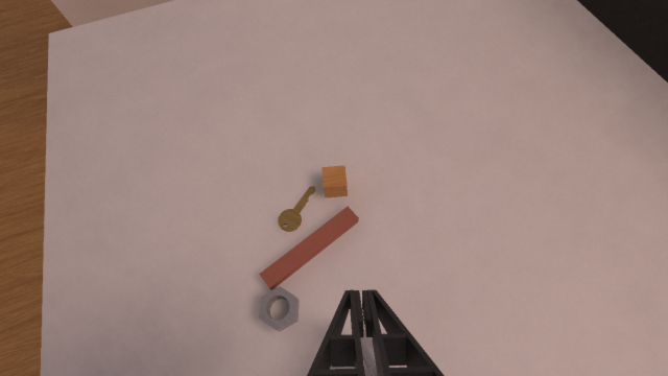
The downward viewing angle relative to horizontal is 63°.
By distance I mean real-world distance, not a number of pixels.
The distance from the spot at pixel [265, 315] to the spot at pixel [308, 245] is 3 in.
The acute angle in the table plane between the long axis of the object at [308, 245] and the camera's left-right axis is 39°.
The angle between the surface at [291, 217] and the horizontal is 1°.
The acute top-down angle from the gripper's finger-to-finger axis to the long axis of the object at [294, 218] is 65°.
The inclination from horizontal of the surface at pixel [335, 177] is 0°.
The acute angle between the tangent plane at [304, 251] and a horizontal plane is 1°.
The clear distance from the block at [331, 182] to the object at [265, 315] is 4 in.
